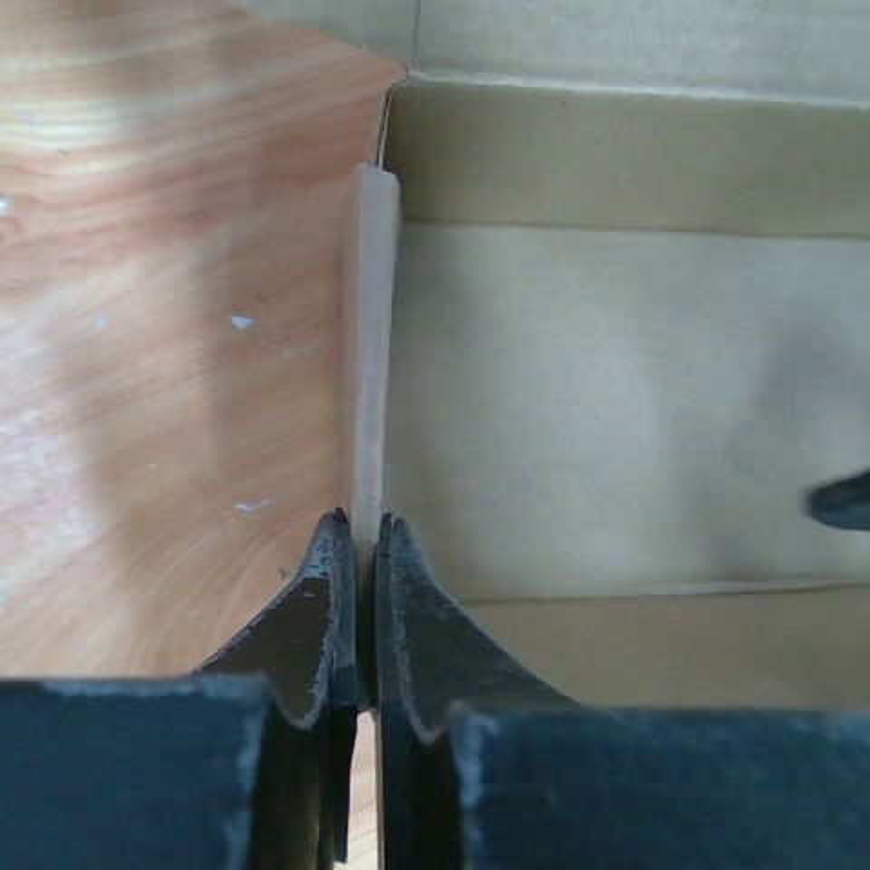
**Question:** I want to know the distance between the gripper fingertips and the box near (711, 285). [centimetres] Reply in plain English.
**Answer:** approx 10.5 centimeters

